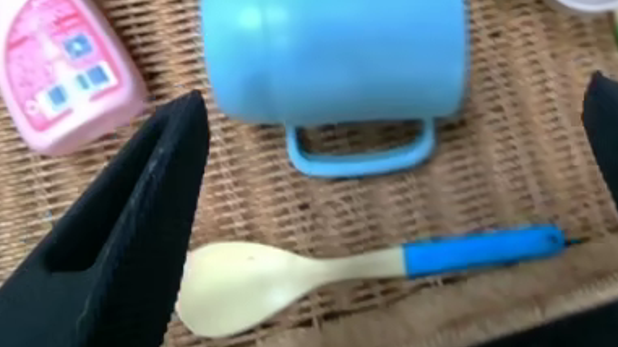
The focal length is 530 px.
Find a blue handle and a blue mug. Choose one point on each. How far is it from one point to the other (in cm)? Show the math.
Blue handle: at (437, 257), depth: about 24.1 cm
Blue mug: at (336, 17), depth: about 19.3 cm
Offset in the image plane: about 11.0 cm
Depth offset = 24.1 - 19.3 = 4.8 cm
Straight-line distance = sqrt(offset in the image plane^2 + depth offset^2) = sqrt(11.0^2 + 4.8^2) = 12.0 cm
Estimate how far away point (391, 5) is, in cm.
19.2
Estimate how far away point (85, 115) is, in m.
0.219
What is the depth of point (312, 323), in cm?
24.7
